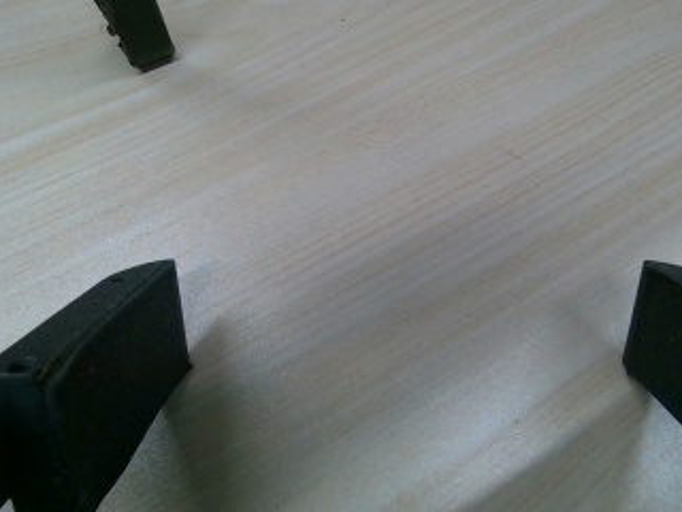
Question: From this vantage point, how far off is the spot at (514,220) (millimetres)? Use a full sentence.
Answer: Looking through the camera, the spot at (514,220) is about 112 millimetres away.

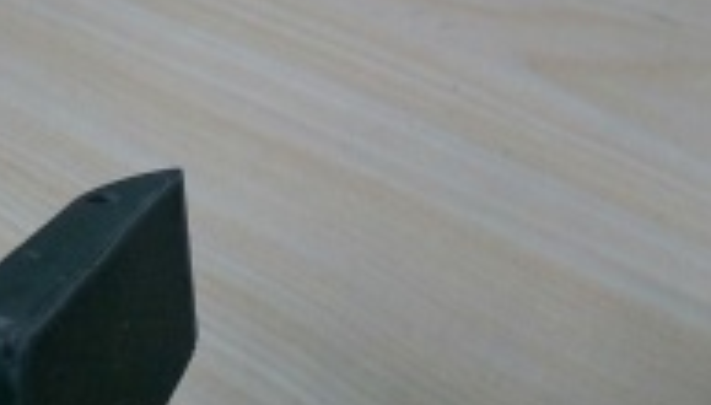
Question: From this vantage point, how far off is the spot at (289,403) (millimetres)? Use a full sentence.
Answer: Looking through the camera, the spot at (289,403) is about 157 millimetres away.

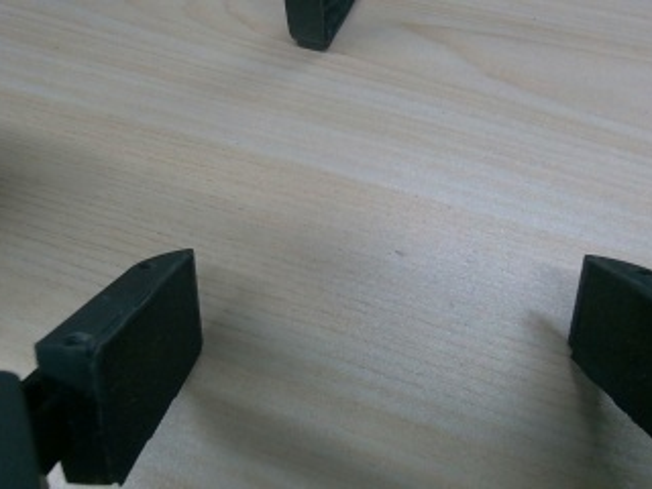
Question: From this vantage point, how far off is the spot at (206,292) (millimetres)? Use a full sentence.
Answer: Looking through the camera, the spot at (206,292) is about 109 millimetres away.

